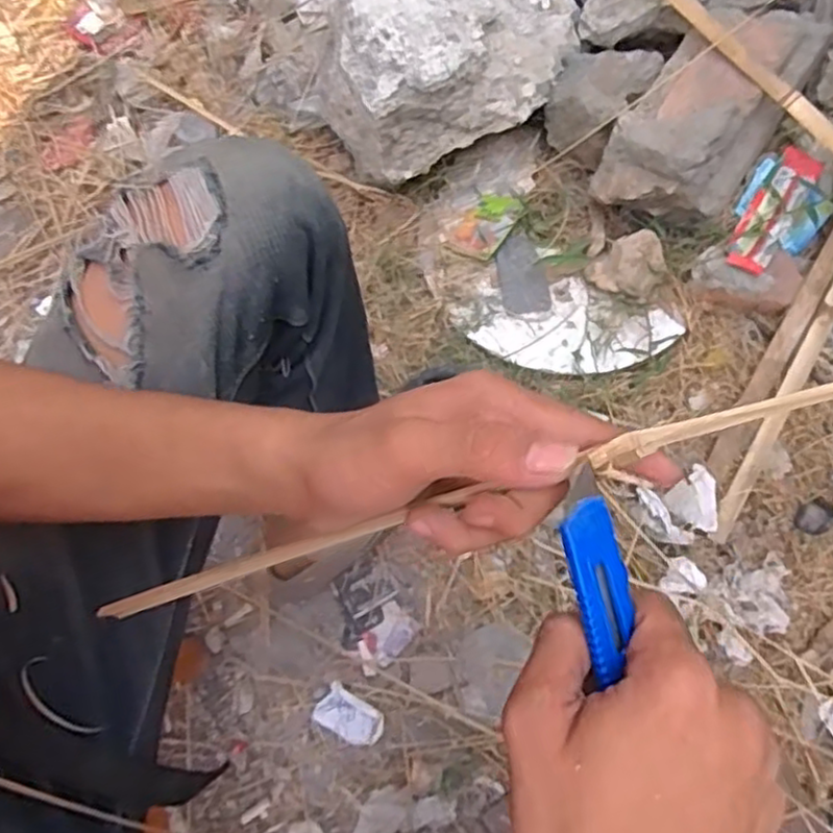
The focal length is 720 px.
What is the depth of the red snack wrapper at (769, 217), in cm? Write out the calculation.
Edge pixels: (798, 146), (752, 275)
Physical size ≈ 17.6 cm
Apparent size = √((798 - 752)² + (275 - 146)²) = 137 px
Depth = focal length · physical size / apparent size = 720 · 17.6 / 137 = 92.5 cm
